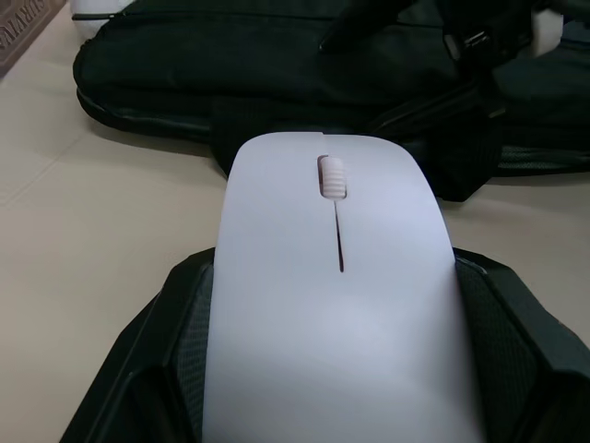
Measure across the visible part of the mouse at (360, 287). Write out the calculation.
Physical size ≈ 5.2 cm
Opposite edges: (213, 287), (458, 287)
Size in the image = 458 − 213 = 245 px
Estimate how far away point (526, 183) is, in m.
0.218
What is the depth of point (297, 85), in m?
0.215
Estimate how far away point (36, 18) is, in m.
0.341
